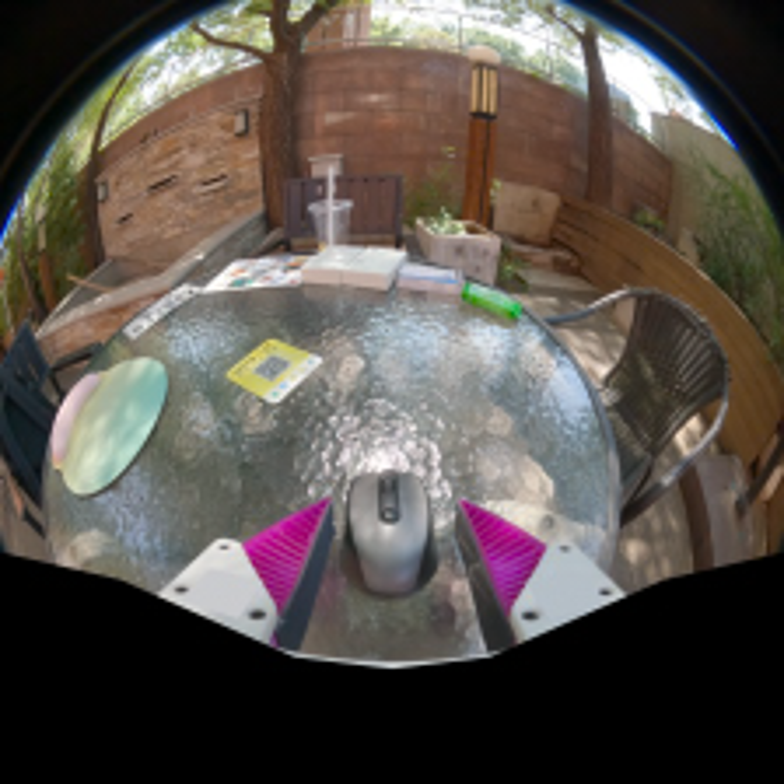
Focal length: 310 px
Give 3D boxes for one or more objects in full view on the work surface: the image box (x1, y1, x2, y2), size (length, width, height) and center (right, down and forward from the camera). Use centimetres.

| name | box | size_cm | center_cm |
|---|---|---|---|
| gray computer mouse | [346, 472, 430, 595] | [7.9, 5.1, 3.6] | [-0.2, 9.3, 18.4] |

